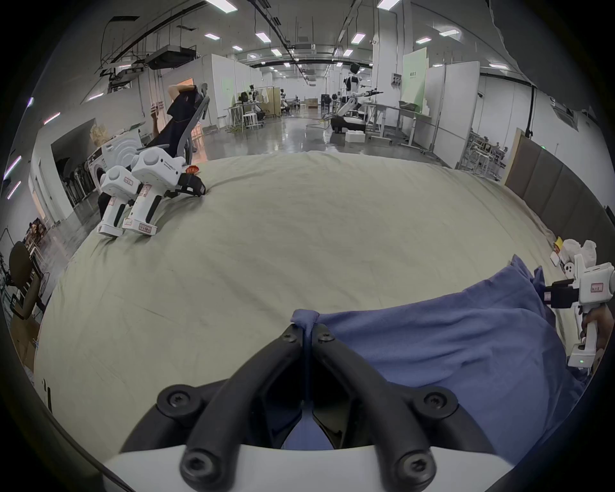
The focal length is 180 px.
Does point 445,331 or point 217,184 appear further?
point 217,184

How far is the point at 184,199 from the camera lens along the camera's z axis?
16.41 inches

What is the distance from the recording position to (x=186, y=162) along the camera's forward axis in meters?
1.121

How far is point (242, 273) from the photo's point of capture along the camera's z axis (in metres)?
0.244

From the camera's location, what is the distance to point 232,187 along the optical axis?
1.457 ft

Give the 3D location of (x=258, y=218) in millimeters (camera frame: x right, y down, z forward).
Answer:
(-94, -54, 337)

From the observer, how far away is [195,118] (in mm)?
898

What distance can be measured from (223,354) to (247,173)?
0.491 m

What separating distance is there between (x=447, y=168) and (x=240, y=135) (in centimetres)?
434.9

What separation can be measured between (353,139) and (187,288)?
313.1cm

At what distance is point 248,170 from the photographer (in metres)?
0.522

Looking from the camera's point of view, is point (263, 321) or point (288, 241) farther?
point (288, 241)

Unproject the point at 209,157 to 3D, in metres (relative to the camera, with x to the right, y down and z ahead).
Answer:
(-1.731, -1.573, 2.654)

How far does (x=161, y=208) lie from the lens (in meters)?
0.397

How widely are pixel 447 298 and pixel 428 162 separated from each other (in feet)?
9.762

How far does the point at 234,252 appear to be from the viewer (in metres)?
0.273

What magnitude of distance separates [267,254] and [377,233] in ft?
0.626

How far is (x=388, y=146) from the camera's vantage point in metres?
2.655

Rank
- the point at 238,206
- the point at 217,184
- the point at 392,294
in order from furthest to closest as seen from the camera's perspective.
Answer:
1. the point at 217,184
2. the point at 238,206
3. the point at 392,294

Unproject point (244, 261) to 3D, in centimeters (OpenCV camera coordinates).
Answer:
(-9.5, 2.2, 26.1)

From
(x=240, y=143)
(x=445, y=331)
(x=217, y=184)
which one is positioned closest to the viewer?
(x=445, y=331)

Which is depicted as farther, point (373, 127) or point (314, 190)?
point (373, 127)

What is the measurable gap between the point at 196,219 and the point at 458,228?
0.584m
